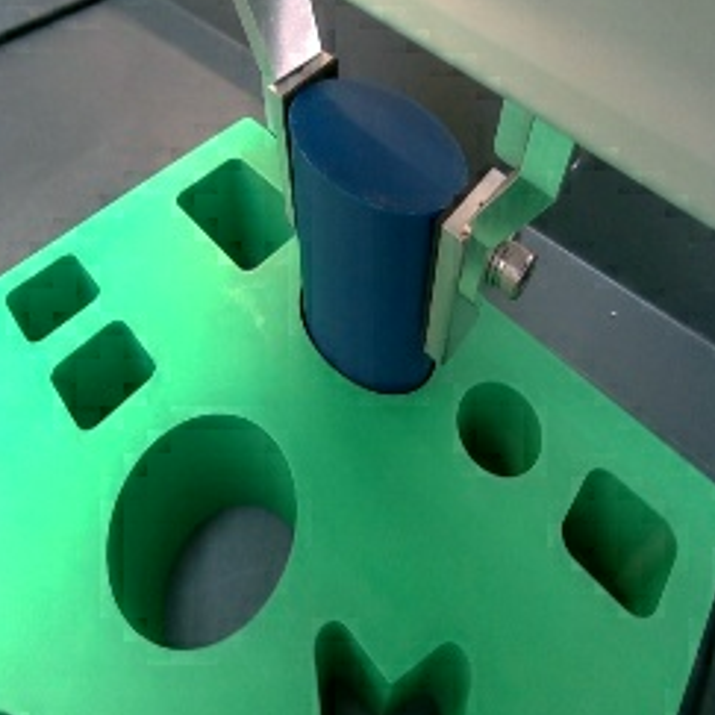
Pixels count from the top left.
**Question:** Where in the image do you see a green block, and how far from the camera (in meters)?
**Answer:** (278,616), 0.115 meters

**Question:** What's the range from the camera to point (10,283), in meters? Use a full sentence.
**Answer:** As far as I can tell, point (10,283) is 0.168 meters from the camera.

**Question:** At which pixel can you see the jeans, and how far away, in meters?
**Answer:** I don't see the jeans anywhere in the frame.

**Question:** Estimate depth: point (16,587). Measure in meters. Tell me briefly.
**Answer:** Looking through the camera, point (16,587) is about 0.116 meters away.

